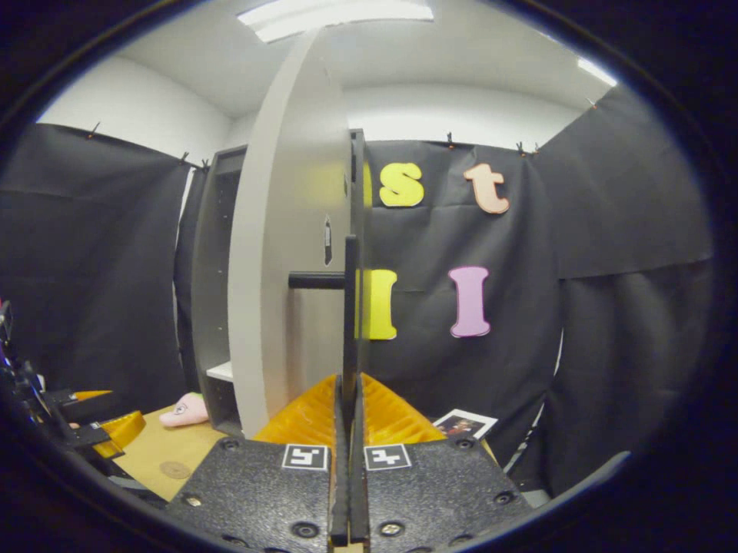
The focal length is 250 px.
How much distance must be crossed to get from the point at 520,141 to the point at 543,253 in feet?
2.291

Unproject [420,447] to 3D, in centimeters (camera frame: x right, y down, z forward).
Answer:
(1.8, 6.0, 5.8)

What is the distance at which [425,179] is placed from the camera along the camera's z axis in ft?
3.150

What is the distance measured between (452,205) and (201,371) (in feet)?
3.355

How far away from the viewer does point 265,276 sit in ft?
0.263

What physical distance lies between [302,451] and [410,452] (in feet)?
0.107

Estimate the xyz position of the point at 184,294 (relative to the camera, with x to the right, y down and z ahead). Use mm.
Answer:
(-770, 82, 815)

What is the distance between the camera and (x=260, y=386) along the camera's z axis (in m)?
0.073

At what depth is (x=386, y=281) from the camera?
89.8 cm

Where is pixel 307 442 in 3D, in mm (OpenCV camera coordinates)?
(-20, 66, 65)

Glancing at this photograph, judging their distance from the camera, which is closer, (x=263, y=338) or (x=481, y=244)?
(x=263, y=338)

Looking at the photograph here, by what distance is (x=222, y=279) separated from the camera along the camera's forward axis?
1.474ft

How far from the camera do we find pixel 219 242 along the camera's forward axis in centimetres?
44.7

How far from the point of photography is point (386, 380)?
84.7 cm

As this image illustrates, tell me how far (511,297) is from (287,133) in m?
0.922

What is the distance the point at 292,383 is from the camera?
0.342 feet

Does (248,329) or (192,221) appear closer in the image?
(248,329)

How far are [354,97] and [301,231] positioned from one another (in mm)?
1722

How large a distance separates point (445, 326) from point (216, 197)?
82.9 centimetres

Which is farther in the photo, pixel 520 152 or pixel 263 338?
pixel 520 152

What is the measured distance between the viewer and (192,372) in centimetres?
76.6
